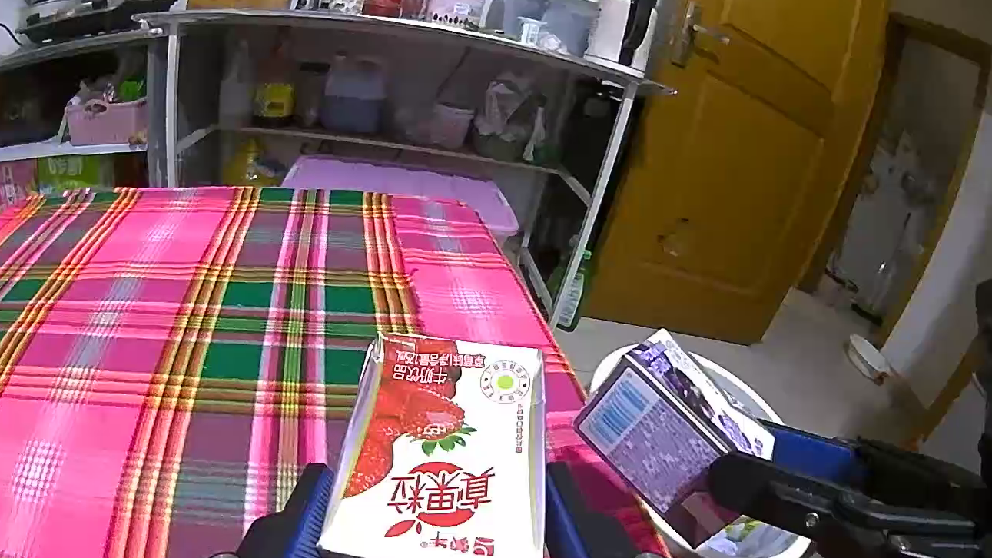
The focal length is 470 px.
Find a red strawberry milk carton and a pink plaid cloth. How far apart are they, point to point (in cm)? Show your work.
Red strawberry milk carton: pixel (446, 463), depth ≈ 11.1 cm
Pink plaid cloth: pixel (100, 366), depth ≈ 24.0 cm
Offset in the image plane ≈ 21.4 cm
Depth offset = 24.0 - 11.1 = 12.9 cm
Total distance = sqrt(offset in the image plane^2 + depth offset^2) = sqrt(21.4^2 + 12.9^2) = 25.0 cm
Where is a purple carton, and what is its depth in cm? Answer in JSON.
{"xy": [661, 430], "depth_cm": 14.5}
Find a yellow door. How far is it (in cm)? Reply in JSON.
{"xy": [751, 117], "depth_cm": 99.4}
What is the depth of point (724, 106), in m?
0.98
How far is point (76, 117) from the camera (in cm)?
74.1
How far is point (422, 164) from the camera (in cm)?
125.2
